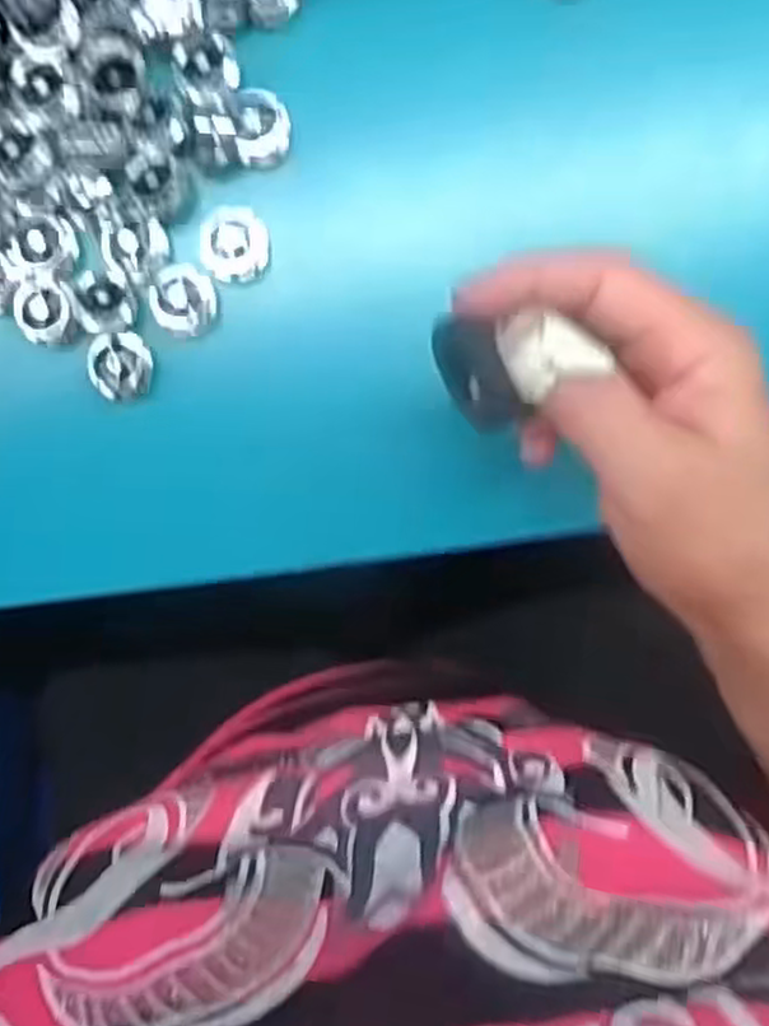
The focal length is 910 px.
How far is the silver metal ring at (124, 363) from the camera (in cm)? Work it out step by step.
Edges: (120, 331), (120, 403)
True span ~ 2.9 cm
Span in pixels = 403 - 331 = 72 px
Distance from the camera = focal length * true span / span in pixels = 910 * 2.9 / 72 = 36.7 cm
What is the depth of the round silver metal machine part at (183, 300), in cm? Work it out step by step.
Edges: (183, 263), (183, 337)
True span ~ 2.9 cm
Span in pixels = 337 - 263 = 74 px
Distance from the camera = focal length * true span / span in pixels = 910 * 2.9 / 74 = 35.7 cm
